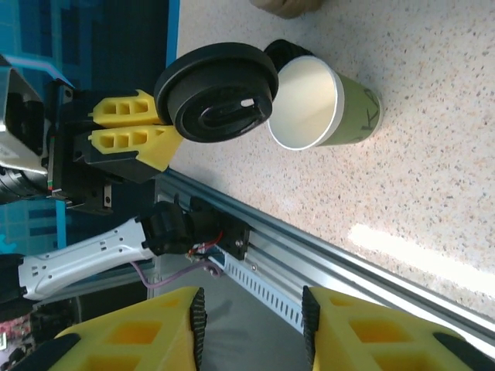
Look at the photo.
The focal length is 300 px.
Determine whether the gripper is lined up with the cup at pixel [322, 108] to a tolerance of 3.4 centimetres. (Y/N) N
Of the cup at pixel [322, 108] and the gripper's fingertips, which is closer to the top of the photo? the cup at pixel [322, 108]
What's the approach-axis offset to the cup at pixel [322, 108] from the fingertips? 30.2 centimetres
